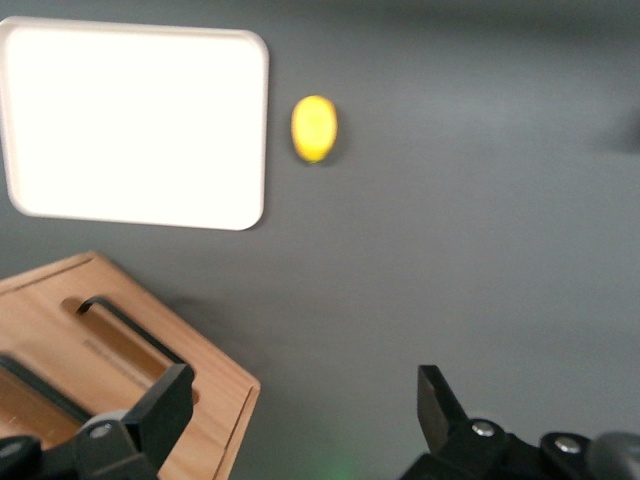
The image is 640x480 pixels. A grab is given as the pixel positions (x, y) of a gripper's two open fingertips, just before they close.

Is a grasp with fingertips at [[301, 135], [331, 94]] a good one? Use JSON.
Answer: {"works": false, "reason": "finger_hits_object"}

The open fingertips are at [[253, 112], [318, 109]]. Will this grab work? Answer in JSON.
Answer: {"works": false, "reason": "finger_hits_object"}

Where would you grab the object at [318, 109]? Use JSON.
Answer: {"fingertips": [[289, 130], [341, 130]]}

